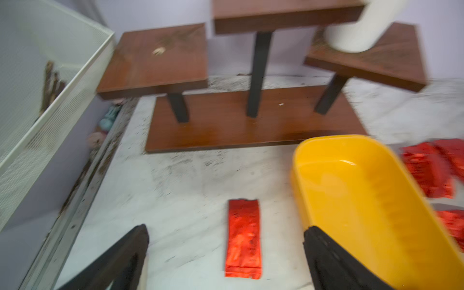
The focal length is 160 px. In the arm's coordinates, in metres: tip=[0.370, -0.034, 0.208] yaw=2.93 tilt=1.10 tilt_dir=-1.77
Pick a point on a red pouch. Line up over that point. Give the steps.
Red pouch: pixel (243, 238)
Going straight down, the gripper lands at: (232, 257)
Offset right in the picture ≈ 0.017 m
Offset up in the picture ≈ 0.023 m
Picture right, in the arm's axes = (cos(yaw), sin(yaw)) = (cos(2.93), sin(2.93)) = (-0.978, 0.210)
Picture up, in the arm's axes = (-sin(yaw), cos(yaw)) = (-0.210, -0.978)
Move = offset right · picture right + offset up · picture up = 0.017 · (-0.978, 0.210) + 0.023 · (-0.210, -0.978) = (-0.021, -0.019) m
Goal = tip + move = (0.370, -0.034) + (-0.021, -0.019) = (0.349, -0.053) m
Distance to move = √((-0.021)² + (-0.019)²) = 0.028 m
Already lined up (within 0.02 m)? 0.028 ≥ 0.02, so no
